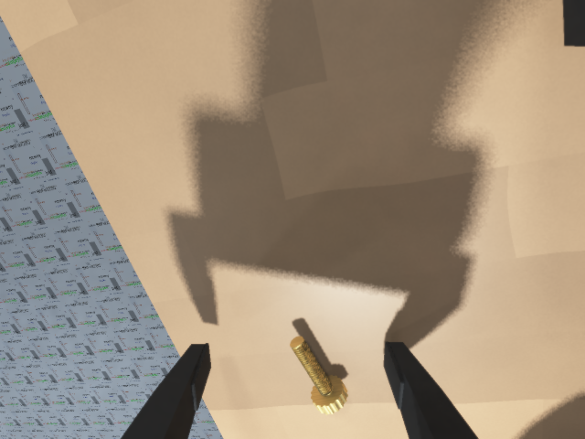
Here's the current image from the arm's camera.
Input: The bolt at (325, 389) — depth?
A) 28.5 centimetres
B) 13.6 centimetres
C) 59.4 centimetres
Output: B
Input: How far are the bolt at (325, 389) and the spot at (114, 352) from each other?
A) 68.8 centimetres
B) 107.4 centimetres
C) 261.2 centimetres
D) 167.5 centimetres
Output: D
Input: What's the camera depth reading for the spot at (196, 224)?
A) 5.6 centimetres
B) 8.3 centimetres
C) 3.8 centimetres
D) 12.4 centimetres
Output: D
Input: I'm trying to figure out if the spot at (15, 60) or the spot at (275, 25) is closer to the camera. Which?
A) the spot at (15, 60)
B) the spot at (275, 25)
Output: B
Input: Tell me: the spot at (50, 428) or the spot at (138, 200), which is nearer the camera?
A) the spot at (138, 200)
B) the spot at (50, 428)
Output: A
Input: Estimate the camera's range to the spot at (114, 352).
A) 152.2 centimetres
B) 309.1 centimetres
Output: A
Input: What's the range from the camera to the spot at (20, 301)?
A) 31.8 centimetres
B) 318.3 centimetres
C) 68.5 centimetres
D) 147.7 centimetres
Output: D
